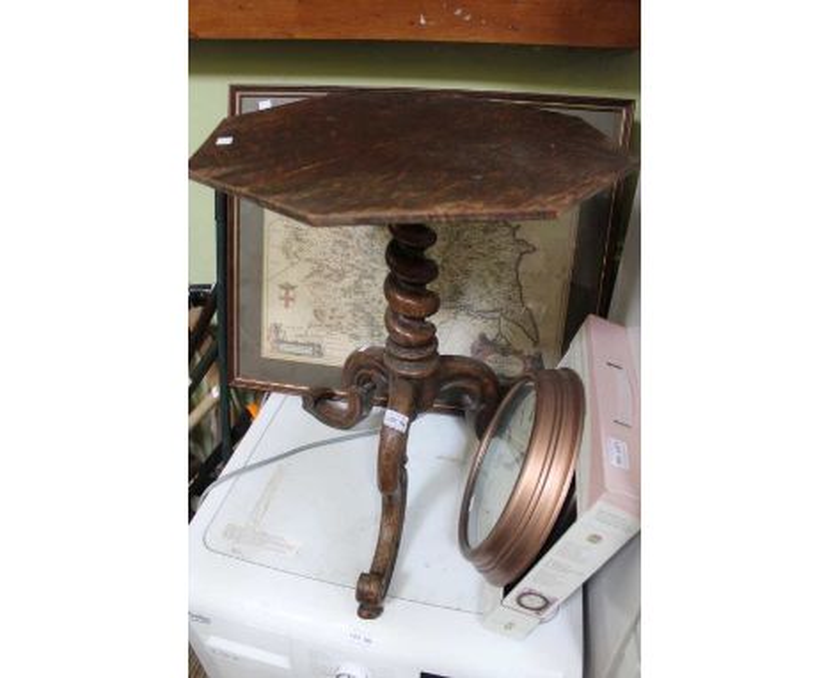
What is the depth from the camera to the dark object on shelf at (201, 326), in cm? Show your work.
Edges: (192, 285), (191, 361)
Real size across the view ≈ 17.4 cm
Size in the image = √((192 − 191)² + (361 − 285)²) = 76 px
Focal length ≈ 580 px
Depth = focal length × real size / size in the image = 580 × 17.4 / 76 = 132.8 cm
